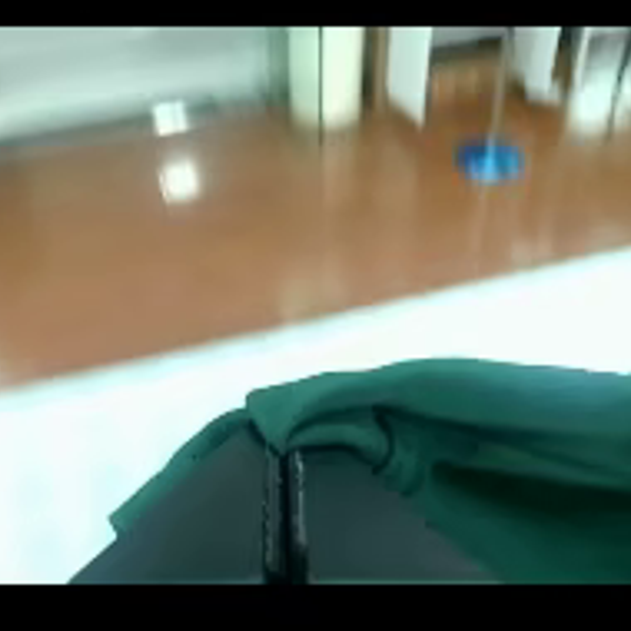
**Question:** Report the depth difference of the point at [220, 141] with respect to the point at [340, 333].
**Answer:** ~36.8 centimetres

**Question:** Report the depth difference of the point at [533, 283] with respect to the point at [14, 539].
**Answer:** ~31.1 centimetres

**Question:** Are the camera and the point at [363, 194] separated by more than 81 centimetres?
**Answer:** yes

**Question:** depth from camera for the point at [51, 277]
**Answer:** ~112.1 centimetres

**Question:** Camera-to-point at [363, 257] range?
**Answer:** ~115.1 centimetres

**Question:** Distance from the point at [14, 539] to the point at [363, 194]?
**Answer:** ~73.8 centimetres

